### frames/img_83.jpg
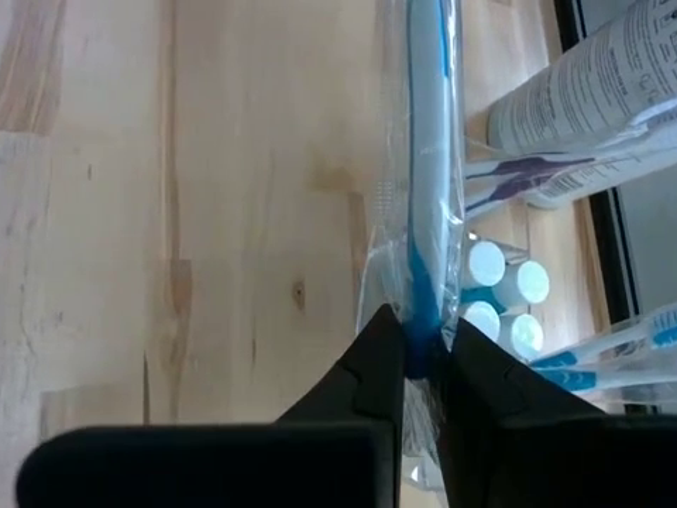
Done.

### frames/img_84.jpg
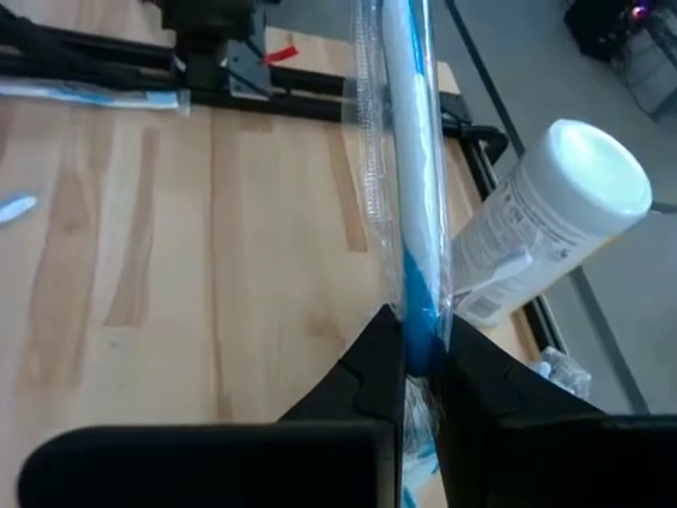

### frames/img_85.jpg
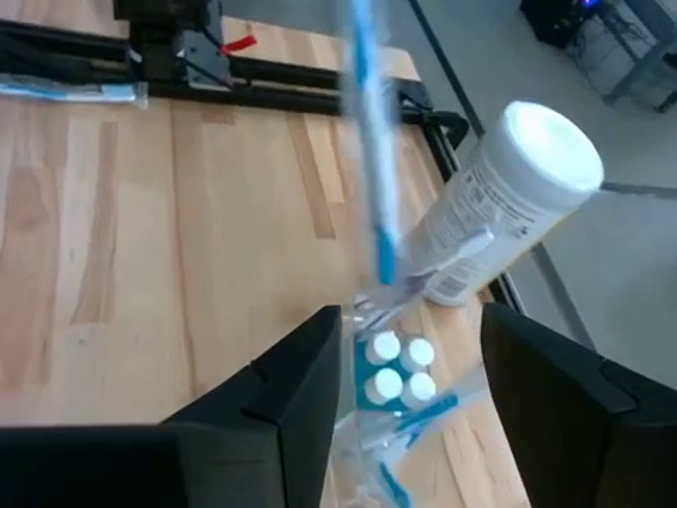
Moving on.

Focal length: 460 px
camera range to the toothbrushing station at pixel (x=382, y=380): 342 mm
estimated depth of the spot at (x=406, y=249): 516 mm
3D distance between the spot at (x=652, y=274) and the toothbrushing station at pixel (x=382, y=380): 2277 mm
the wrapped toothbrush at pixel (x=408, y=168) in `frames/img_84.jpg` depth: 89 mm
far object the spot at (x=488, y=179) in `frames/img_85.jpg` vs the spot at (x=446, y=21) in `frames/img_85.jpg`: the spot at (x=446, y=21) in `frames/img_85.jpg`
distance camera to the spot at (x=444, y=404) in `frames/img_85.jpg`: 323 mm
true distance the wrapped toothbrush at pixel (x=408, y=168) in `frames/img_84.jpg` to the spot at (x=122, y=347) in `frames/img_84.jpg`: 369 mm
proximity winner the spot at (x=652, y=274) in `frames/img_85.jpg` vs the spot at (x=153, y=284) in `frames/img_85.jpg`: the spot at (x=153, y=284) in `frames/img_85.jpg`
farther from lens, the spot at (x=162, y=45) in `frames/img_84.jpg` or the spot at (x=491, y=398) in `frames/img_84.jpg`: the spot at (x=162, y=45) in `frames/img_84.jpg`
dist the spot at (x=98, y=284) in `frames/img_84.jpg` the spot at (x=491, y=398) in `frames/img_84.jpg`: 417 mm
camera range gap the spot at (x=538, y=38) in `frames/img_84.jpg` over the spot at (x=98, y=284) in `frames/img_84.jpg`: 2493 mm
